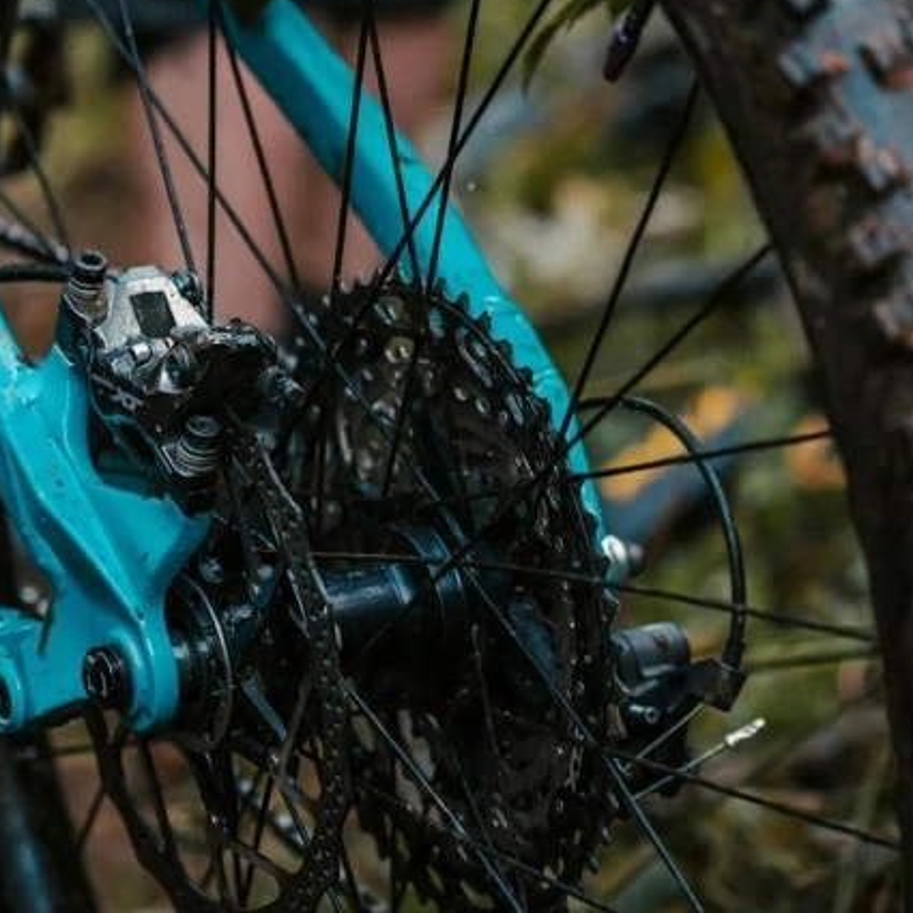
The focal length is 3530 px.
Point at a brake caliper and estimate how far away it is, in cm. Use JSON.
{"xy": [164, 370], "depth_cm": 99.1}
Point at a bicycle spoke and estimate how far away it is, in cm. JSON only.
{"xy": [213, 3], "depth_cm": 113.0}
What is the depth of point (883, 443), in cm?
85.5
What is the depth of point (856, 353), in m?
0.858
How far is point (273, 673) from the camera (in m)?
1.007
